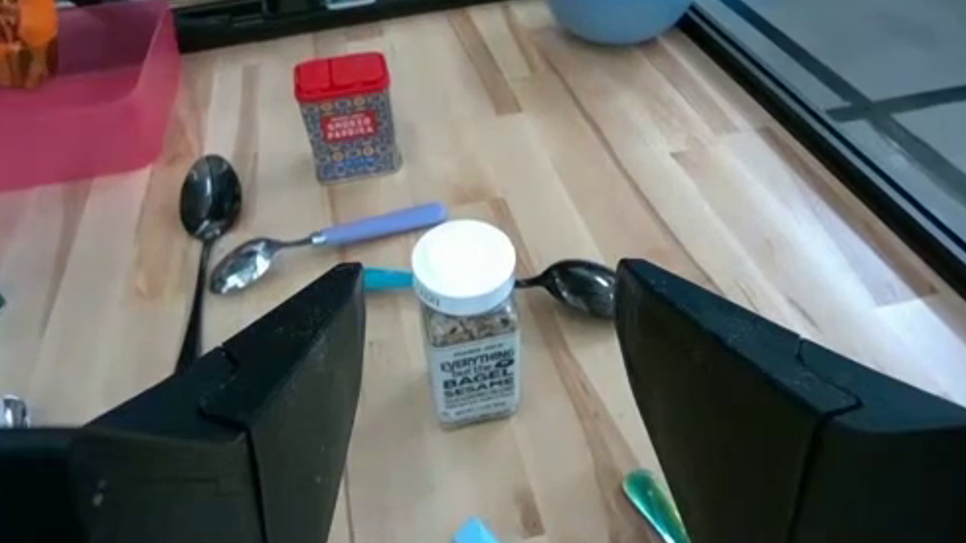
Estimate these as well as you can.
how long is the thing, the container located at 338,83 roughly 3.5 inches
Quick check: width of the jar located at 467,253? roughly 1.6 inches
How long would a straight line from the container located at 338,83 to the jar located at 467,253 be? roughly 8.1 inches
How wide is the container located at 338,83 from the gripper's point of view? roughly 2.3 inches
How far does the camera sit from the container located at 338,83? roughly 17.4 inches
